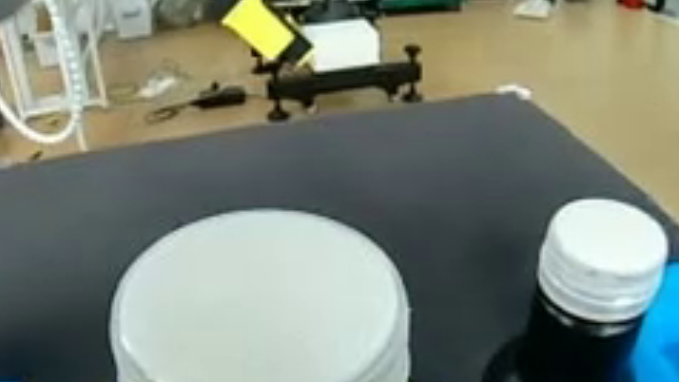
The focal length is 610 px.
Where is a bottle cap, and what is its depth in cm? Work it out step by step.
Position in the image: (261, 323)
Edge pixels: (115, 356), (406, 356)
Apparent size = 406 - 115 = 291 px
Real size ≈ 4.0 cm
Depth = focal length · real size / apparent size = 610 · 4.0 / 291 = 8.4 cm
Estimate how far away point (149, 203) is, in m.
0.575
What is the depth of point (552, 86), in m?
2.673
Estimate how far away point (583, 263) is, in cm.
15.8
